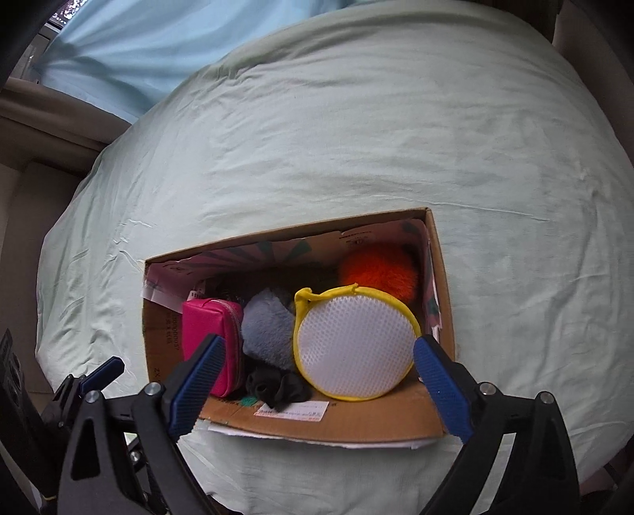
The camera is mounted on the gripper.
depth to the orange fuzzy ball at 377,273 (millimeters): 195
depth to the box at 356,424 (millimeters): 151
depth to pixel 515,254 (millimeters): 196
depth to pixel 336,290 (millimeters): 175
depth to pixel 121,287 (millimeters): 411
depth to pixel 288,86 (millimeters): 330
